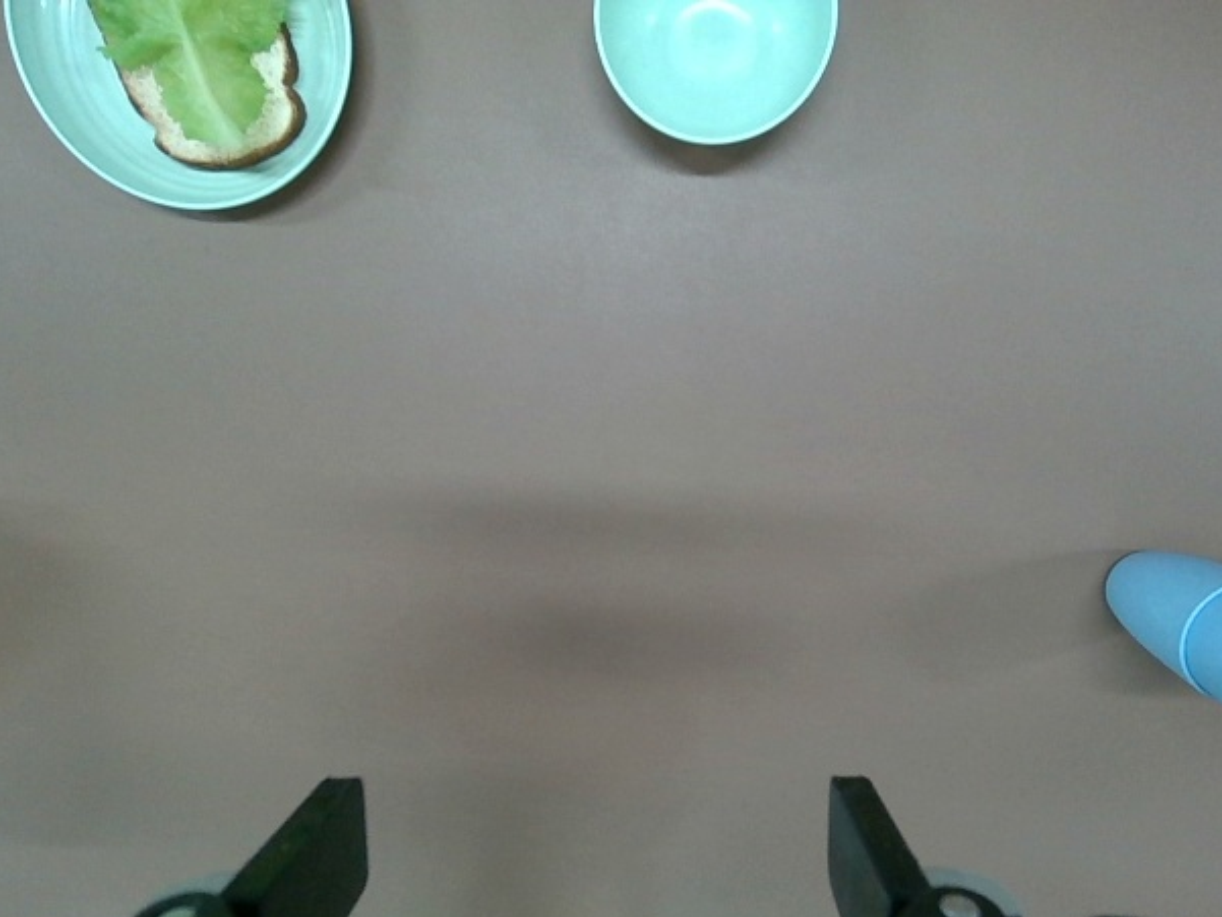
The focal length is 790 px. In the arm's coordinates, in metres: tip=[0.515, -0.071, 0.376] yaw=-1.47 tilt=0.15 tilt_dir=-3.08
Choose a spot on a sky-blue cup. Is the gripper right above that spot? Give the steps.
Sky-blue cup: pixel (1208, 619)
Spot straight below the gripper: (636, 455)
Offset right in the image ≈ 0.330 m
Offset up in the image ≈ -0.082 m
Image right, in the arm's axes = (cos(yaw), sin(yaw)) = (cos(-1.47), sin(-1.47)) = (0.101, -0.995)
Image up, in the arm's axes = (-sin(yaw), cos(yaw)) = (0.995, 0.101)
Move = offset right · image right + offset up · image up = 0.330 · (0.101, -0.995) + (-0.082) · (0.995, 0.101) = (-0.048, -0.337) m
New position = tip + move = (0.515, -0.071) + (-0.048, -0.337) = (0.467, -0.408) m
Length of the move = √((-0.048)² + (-0.337)²) = 0.340 m
Lined up (within 0.02 m)? 0.340 ≥ 0.02, so no
